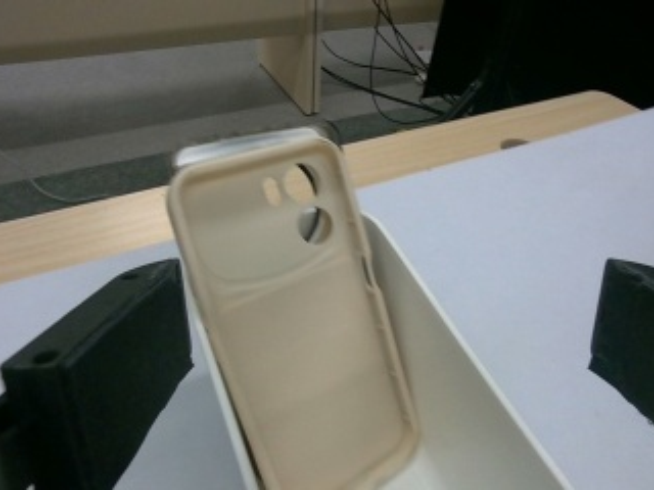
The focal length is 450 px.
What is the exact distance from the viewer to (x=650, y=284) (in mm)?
76

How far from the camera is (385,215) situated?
0.38 m

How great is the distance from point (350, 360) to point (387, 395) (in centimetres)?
2.9

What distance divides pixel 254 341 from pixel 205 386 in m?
0.08

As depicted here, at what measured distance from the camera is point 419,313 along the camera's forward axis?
0.647ft

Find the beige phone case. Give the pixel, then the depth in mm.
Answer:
(295, 317), 209 mm

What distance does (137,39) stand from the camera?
1.43m

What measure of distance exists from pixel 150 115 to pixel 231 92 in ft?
1.19

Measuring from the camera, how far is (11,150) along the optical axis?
159.8 centimetres

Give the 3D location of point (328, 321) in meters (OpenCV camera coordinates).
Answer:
(0.001, 0.037, 0.215)

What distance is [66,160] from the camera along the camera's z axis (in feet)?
5.14

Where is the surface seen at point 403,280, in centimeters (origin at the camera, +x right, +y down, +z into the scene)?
(3.6, 1.7, 20.5)

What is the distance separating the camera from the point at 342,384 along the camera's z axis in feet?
0.71

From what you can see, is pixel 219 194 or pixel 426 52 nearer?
pixel 219 194

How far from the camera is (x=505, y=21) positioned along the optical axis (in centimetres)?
131.9

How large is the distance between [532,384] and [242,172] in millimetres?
213

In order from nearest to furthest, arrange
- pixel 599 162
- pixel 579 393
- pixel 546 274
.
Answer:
pixel 579 393 → pixel 546 274 → pixel 599 162

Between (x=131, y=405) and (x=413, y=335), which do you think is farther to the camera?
(x=413, y=335)
